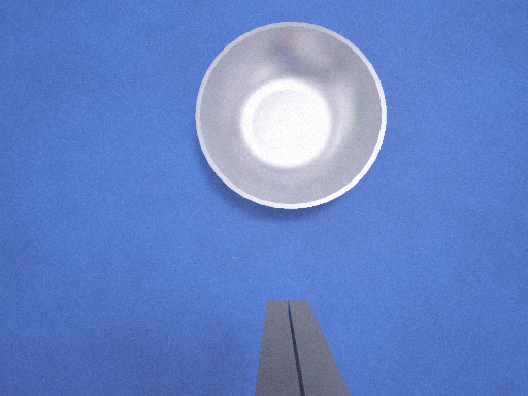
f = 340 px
Prompt: Is the spot at pixel (45, 114) within a radius of 190 millimeters around the gripper fingertips? (yes/no)
Response: no

Prompt: How far is the bowl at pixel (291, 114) beyond where the jaws currently end, along the gripper axis? Tell me briefly.
Response: Roughly 139 millimeters ahead of the tips.

Prompt: How far does the hand need to go straight ahead to be even with the spot at pixel (428, 184)? Tell me briefly.
Response: Something like 128 millimeters.

Prompt: the move, not forward, that aims the claw at the bowl? Answer in a sentence.
Response: Adjust 13 millimeters to the right and 78 millimeters up.

Prompt: By how much, and which way, is the spot at pixel (527, 324) off to the side of the gripper? Tell me briefly.
Response: Looks like 179 millimeters to the right.

Prompt: How much should the hand move in the plane normal to the approach direction to point right at the spot at pixel (428, 184)? Tell me briefly.
Response: 113 millimeters to the right and 28 millimeters up, roughly.

Prompt: Question for the scene: gripper goes 50 millimeters ahead in its facing direction — is the spot at pixel (527, 324) still beyond it? (yes/no)
Response: yes

